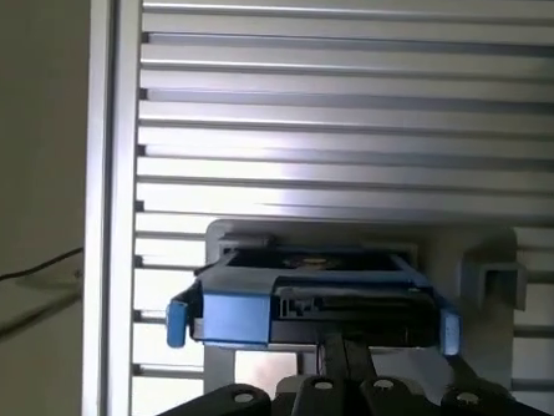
Q: what depth is the point at column 118, row 141 at
(in cm)
A: 35.9 cm
Q: Can you tell me whether the point at column 113, row 153 or the point at column 339, row 273 is closer to the camera?
A: the point at column 339, row 273
Q: How far is the point at column 387, row 329 from where the picture was taken, in cm?
A: 19.1 cm
Q: Quick sanity check: the point at column 539, row 203 more than 20 cm out from the camera? (Y/N)
A: Y
Q: For this image, is the point at column 218, row 178 less than 27 cm away from the camera? (Y/N)
A: N
Q: Range to the point at column 346, row 65, in cm?
A: 34.4 cm
